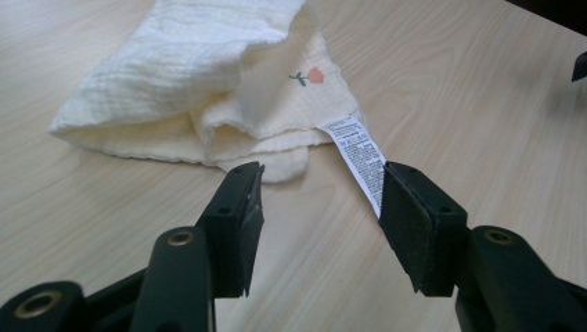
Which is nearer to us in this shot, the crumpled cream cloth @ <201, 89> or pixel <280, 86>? Comparing the crumpled cream cloth @ <201, 89> and pixel <280, 86>, the smaller distance from the camera belongs to the crumpled cream cloth @ <201, 89>.
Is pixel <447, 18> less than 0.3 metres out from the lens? nope
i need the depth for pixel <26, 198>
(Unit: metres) Looking through the camera, pixel <26, 198> is about 0.17 metres away.
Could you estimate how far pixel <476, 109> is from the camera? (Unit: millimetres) From the viewpoint of this photo, pixel <476, 109> is 272 millimetres away.
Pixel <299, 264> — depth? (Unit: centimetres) Pixel <299, 264> is at a depth of 17 centimetres.
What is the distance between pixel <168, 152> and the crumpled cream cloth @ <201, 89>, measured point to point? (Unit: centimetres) The distance separating pixel <168, 152> and the crumpled cream cloth @ <201, 89> is roughly 5 centimetres.
